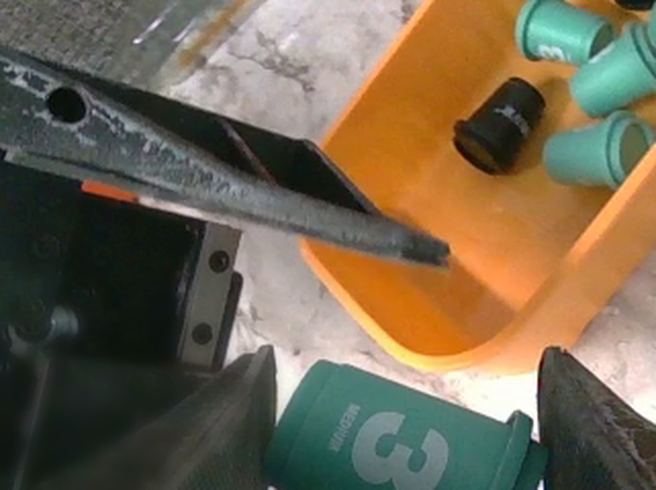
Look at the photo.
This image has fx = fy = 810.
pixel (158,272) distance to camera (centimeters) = 21.9
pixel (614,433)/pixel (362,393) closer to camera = pixel (614,433)
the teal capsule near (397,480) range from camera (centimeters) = 11.7
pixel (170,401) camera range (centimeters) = 20.6
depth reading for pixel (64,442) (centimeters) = 19.6
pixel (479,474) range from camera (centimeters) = 11.5
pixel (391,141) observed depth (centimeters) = 42.6
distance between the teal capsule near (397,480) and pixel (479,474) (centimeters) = 1.2
